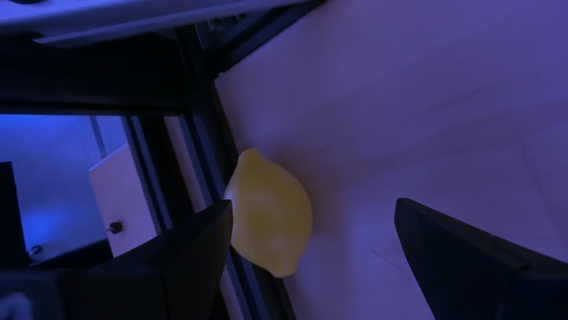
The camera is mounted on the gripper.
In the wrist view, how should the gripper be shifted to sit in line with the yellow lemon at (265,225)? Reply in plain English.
In its own frame, the gripper should go toward the yellow lemon at (265,225) by 2.0 centimeters to the left and 1.8 centimeters down.
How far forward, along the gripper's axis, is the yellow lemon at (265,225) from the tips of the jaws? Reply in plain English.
To be level with the yellow lemon at (265,225), the gripper must still advance 1.7 centimeters.
